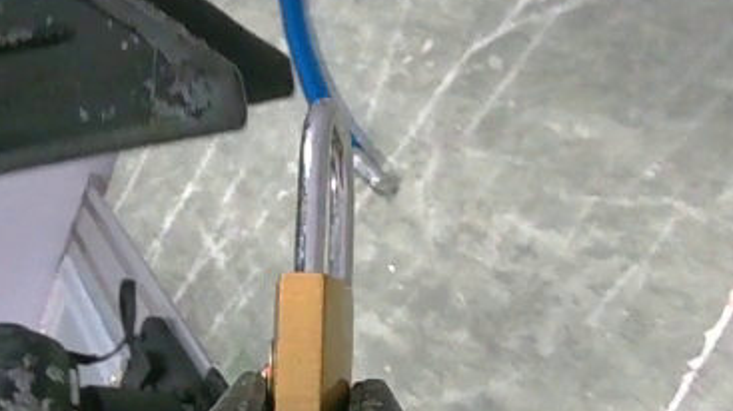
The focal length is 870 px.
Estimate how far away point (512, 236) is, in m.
0.334
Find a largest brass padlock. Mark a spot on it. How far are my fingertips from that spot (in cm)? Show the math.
Where the fingertips would meet: at (317, 394), depth ≈ 14.9 cm
Largest brass padlock: at (314, 290), depth ≈ 13.1 cm
Ahead = object depth - fingertip depth = 13.1 - 14.9 = -1.8 cm
Right of the fingertips ≈ 0.0 cm
Down from the fingertips ≈ -1.8 cm
Total distance = √(ahead² + right² + down²) = √((-1.8)² + 0.0² + (-1.8)²) = 2.5 cm
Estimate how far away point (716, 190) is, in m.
0.269
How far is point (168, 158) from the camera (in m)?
0.601
